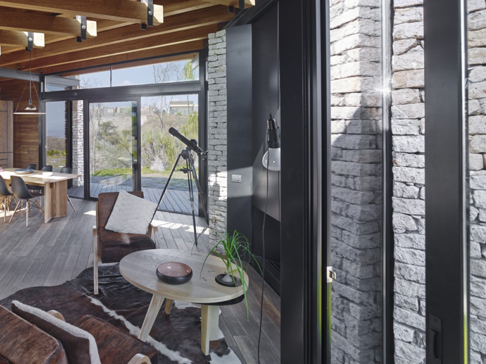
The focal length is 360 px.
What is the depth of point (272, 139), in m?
1.956
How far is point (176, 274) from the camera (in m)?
2.679
